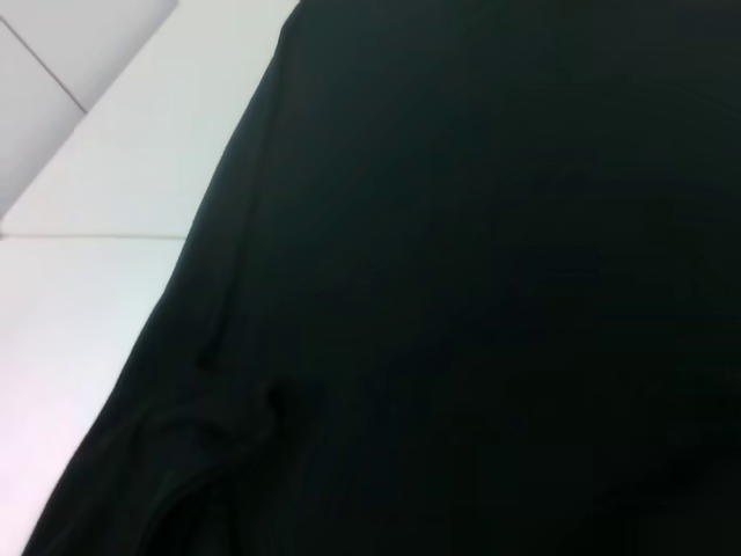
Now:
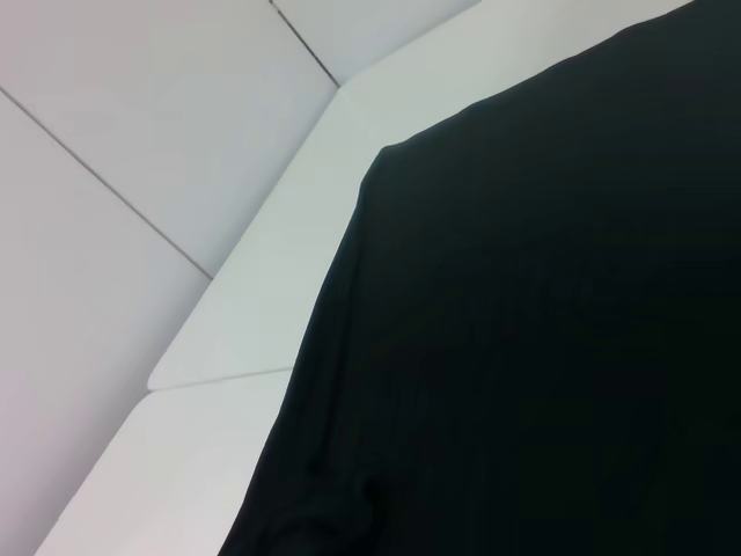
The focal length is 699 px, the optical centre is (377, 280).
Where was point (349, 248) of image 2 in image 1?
[262, 108]
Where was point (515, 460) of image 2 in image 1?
[445, 389]
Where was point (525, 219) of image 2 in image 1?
[477, 112]
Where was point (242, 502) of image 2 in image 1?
[113, 387]
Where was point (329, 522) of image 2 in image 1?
[220, 427]
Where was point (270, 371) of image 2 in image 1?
[155, 237]
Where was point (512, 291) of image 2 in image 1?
[456, 195]
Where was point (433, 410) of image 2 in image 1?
[353, 317]
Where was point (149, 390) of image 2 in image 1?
[4, 234]
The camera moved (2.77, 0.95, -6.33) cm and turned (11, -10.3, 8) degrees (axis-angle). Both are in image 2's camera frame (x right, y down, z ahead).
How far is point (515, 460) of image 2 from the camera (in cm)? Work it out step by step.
Match in image 1: (445, 389)
Lens distortion: small
With the camera's turn undone = (445, 389) rotated by (-11, 10.3, -8) degrees = (608, 518)
Parallax in x = 608 - 515 = 93 px
Pixels from centre = 608 - 377 = 231 px
Depth = (focal length × move right - pixels from centre × move ahead) / parallax = (699 × 2.77 - 231 × (-6.33)) / 93 = (1936.23 - (-1462.23)) / 93 = 3398.46 / 93 = 36.5 cm
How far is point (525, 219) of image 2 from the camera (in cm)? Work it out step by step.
Match in image 1: (477, 112)
Lens distortion: small
With the camera's turn undone = (477, 112) rotated by (-11, 10.3, -8) degrees = (589, 224)
Parallax in x = 589 - 525 = 64 px
Pixels from centre = 589 - 377 = 212 px
Depth = (focal length × move right - pixels from centre × move ahead) / parallax = (699 × 2.77 - 212 × (-6.33)) / 64 = (1936.23 - (-1341.96)) / 64 = 3278.19 / 64 = 51.2 cm
